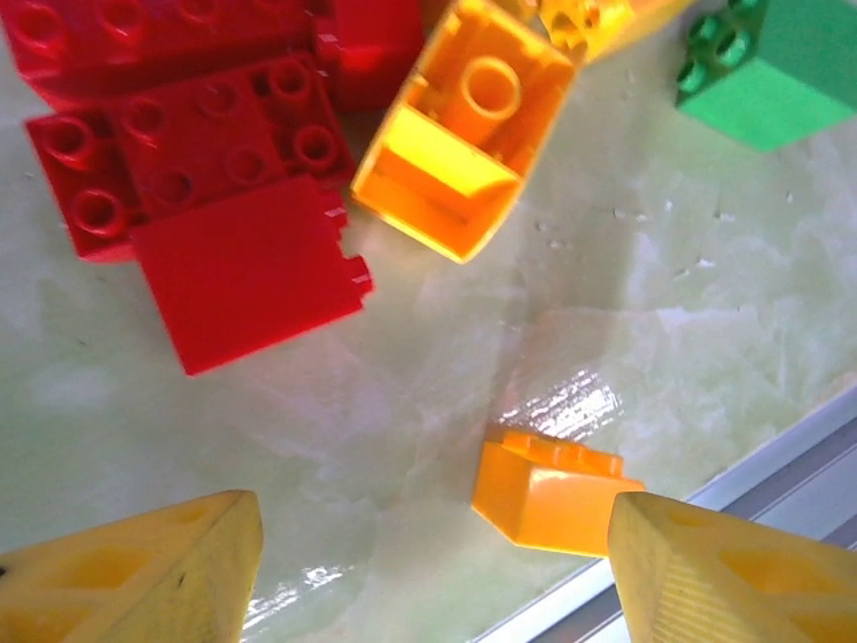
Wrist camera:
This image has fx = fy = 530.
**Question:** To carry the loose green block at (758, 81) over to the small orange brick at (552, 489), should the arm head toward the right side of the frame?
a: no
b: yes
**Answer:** a

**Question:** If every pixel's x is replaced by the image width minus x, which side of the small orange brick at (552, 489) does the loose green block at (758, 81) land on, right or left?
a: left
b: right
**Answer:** a

